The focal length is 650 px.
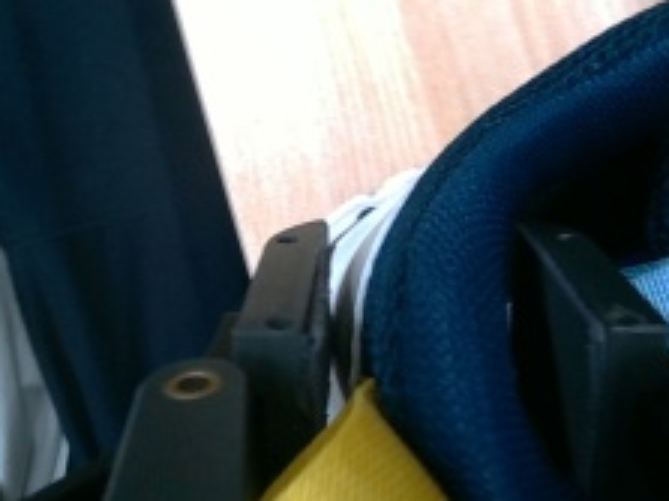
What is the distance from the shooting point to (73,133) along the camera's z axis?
0.22 m

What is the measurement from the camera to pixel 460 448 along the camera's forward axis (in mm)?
72

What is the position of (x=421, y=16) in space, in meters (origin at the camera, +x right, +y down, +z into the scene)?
(0.023, -0.061, 0.166)

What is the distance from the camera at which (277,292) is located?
0.08 metres

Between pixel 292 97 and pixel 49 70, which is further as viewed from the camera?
pixel 49 70

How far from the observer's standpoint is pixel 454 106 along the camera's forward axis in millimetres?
163

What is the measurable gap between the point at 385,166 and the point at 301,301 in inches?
3.52

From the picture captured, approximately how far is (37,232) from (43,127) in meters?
0.04

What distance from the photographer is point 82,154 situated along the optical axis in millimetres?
220

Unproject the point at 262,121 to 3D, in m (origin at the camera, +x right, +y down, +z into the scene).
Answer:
(-0.019, -0.034, 0.171)

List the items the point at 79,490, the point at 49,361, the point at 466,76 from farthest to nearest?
the point at 49,361 > the point at 466,76 > the point at 79,490

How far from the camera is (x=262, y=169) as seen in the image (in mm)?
170

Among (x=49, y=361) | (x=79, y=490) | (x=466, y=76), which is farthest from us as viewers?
(x=49, y=361)

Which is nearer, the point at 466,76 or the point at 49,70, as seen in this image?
the point at 466,76

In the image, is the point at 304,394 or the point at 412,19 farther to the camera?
the point at 412,19

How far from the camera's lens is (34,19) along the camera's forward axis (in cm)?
22.3

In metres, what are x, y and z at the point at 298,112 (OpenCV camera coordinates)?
(-0.009, -0.036, 0.169)

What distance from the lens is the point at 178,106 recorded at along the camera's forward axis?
216 millimetres

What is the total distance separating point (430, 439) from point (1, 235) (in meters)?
0.18

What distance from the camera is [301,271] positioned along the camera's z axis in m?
0.09

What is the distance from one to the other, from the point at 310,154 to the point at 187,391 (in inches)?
4.13

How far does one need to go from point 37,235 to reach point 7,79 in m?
0.05
